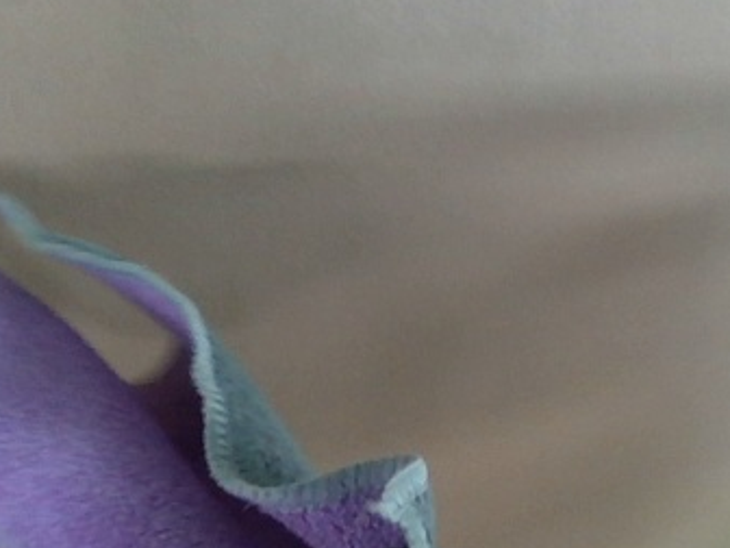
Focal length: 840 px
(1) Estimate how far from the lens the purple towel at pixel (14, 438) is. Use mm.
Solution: The purple towel at pixel (14, 438) sits about 247mm away.
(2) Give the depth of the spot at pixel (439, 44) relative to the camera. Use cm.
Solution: That's 44.8cm.
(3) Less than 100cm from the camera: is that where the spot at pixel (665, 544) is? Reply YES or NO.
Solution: YES
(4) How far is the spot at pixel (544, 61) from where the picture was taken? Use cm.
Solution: Roughly 47.7cm.
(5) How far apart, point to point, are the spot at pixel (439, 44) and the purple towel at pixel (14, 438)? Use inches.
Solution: Just about 11.6in.
